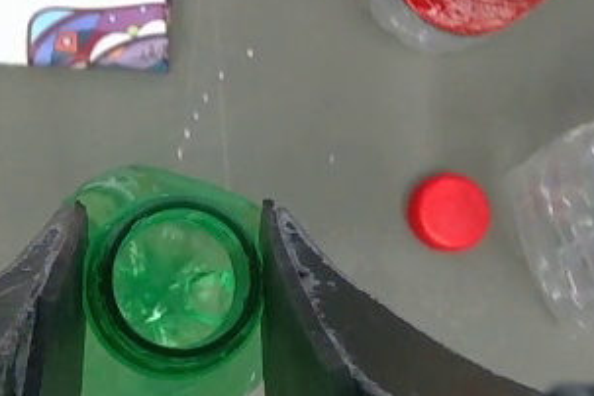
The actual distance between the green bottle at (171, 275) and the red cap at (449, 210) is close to 19 centimeters.
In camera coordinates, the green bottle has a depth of 15 centimeters.
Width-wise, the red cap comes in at 3 centimeters.
